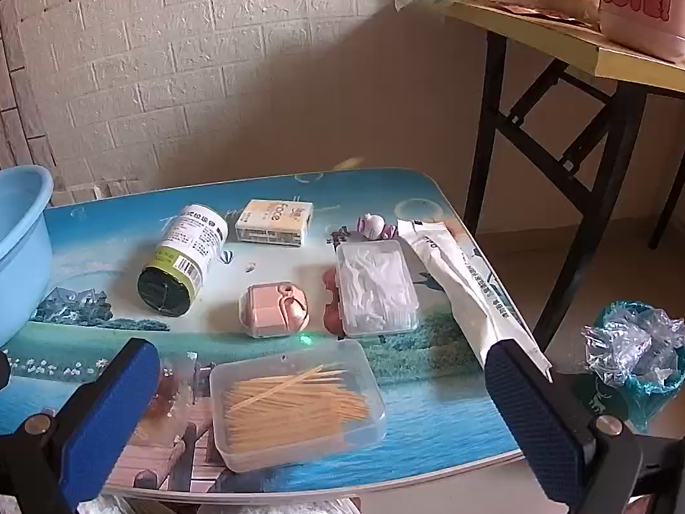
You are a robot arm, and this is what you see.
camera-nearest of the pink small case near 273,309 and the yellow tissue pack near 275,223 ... the pink small case
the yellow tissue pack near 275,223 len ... 2.6 inches
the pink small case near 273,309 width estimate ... 1.8 inches
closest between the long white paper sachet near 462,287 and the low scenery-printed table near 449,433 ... the low scenery-printed table
